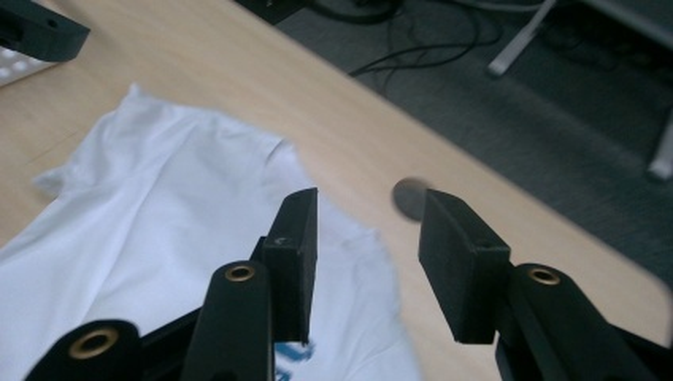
**Question:** Can you tell if the spot at [415, 288] is more than 57 cm away from the camera?
**Answer:** no

**Question:** which of the spot at [199, 42] and the spot at [105, 283] does the camera see from farther away
**Answer:** spot at [199, 42]

**Question:** What's the depth to the spot at [173, 130]? Report lengths in centimeters.
**Answer:** 33

**Question:** Distance from camera: which is greater, the spot at [583, 67] or the spot at [149, 229]?
**Answer:** spot at [583, 67]

**Question:** Determine the distance from the spot at [583, 67] to the spot at [149, 229]. Report lengths in centimeters.
**Answer:** 217

**Question:** camera to the spot at [324, 205] distance pls
Report lengths in centimeters.
**Answer:** 32

